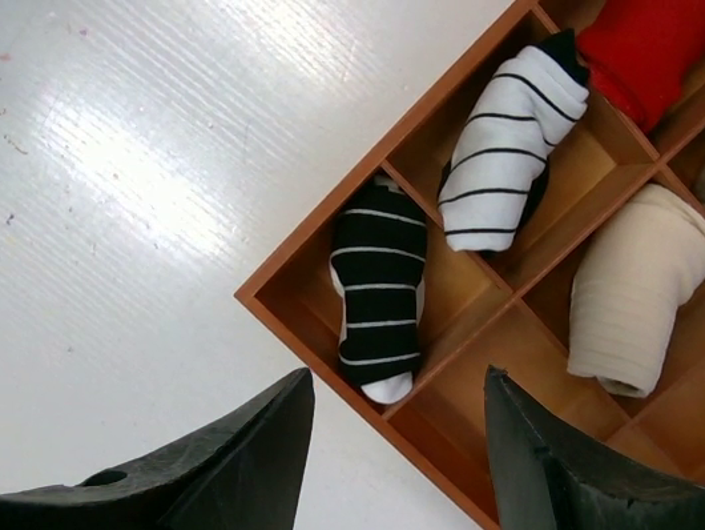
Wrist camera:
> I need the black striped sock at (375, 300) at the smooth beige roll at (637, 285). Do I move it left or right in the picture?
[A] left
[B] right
B
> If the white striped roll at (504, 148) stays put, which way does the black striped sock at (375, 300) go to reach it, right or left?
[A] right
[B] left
A
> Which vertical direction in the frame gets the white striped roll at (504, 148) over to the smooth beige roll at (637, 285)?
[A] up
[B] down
B
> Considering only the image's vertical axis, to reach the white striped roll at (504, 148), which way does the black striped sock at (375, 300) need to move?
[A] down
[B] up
B
